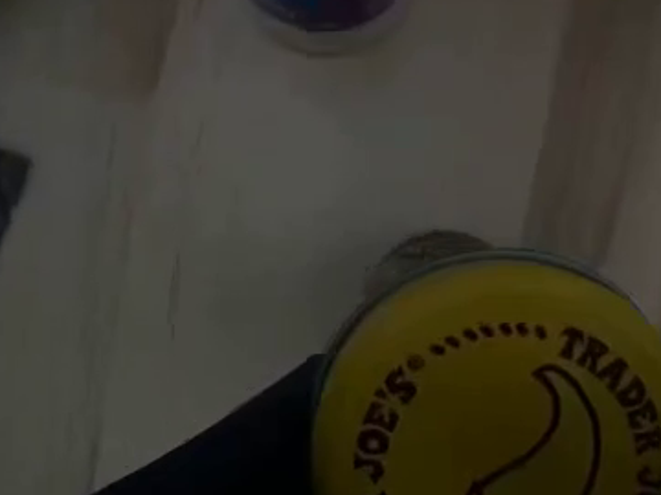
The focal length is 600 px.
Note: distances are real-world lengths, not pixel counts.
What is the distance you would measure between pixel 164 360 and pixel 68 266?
0.037m

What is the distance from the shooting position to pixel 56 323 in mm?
182

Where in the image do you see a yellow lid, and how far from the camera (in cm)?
(502,429), 6.9 cm

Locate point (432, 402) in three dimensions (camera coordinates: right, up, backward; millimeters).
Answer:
(12, -19, -70)

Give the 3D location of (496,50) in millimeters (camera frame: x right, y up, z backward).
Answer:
(49, 58, -172)

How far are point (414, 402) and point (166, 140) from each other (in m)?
0.131

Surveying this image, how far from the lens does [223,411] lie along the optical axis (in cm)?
18.1

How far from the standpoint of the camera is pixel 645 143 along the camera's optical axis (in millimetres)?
171

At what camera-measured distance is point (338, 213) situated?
0.580 ft

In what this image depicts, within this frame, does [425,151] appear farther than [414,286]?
Yes

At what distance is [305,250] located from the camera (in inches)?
6.99

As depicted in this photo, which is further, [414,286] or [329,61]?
[329,61]

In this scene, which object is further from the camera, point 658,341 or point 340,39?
point 340,39

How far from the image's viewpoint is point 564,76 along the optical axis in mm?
172

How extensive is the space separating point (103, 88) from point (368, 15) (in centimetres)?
7.7

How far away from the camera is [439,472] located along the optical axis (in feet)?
0.230

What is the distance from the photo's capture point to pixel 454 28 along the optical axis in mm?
173

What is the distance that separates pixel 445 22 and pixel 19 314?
146 millimetres
